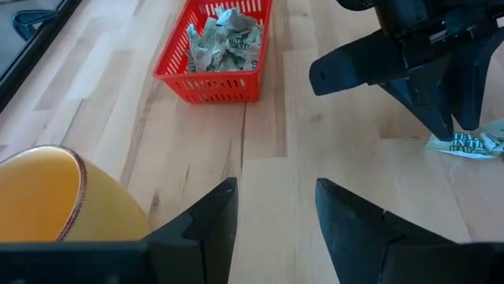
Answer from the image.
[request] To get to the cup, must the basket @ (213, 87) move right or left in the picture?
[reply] Left
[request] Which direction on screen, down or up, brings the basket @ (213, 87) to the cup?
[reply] Down
